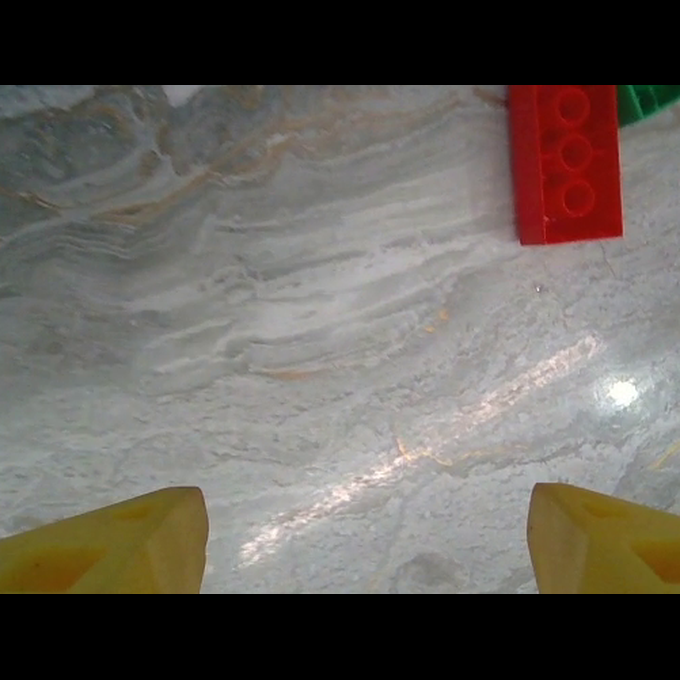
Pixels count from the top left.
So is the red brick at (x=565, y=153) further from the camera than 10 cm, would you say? Yes
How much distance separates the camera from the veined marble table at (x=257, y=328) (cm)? 20.0 cm
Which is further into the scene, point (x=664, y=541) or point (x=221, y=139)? Point (x=221, y=139)
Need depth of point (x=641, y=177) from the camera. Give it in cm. 21.0 cm
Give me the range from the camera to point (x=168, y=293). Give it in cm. 19.5 cm
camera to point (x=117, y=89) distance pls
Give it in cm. 18.2 cm
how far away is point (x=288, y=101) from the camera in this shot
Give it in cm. 19.0 cm
